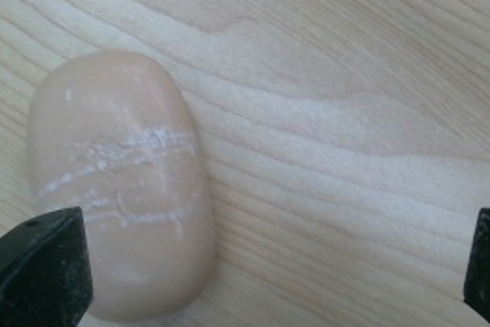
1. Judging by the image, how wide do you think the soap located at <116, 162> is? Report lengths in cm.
5.5 centimetres.
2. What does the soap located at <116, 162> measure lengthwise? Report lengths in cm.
8.9 centimetres.
